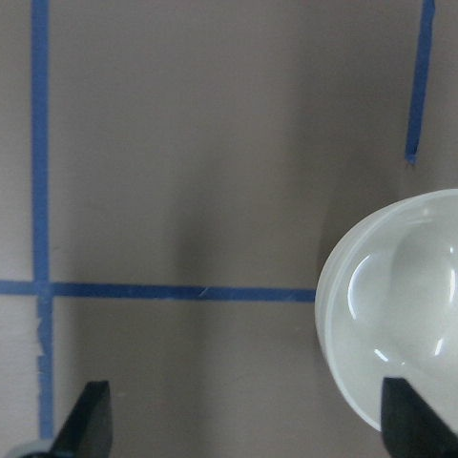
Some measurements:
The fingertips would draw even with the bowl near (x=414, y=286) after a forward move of 16 centimetres.
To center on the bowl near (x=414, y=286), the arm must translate right.
